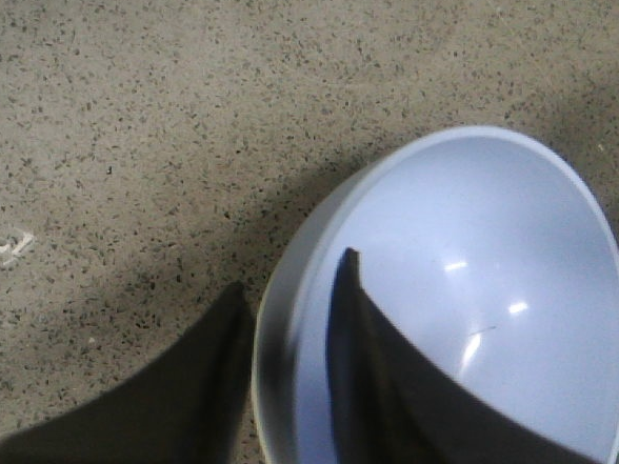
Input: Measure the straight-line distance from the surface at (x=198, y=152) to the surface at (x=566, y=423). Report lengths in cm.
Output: Close to 17.4 cm.
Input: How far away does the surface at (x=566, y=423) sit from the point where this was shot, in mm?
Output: Approximately 182 mm.
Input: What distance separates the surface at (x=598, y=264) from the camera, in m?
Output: It's 0.175 m away.
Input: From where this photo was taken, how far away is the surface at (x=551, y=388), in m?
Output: Its depth is about 0.187 m.
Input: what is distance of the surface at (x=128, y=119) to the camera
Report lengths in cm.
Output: Approximately 22.4 cm.
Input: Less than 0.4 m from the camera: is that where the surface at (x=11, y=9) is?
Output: Yep
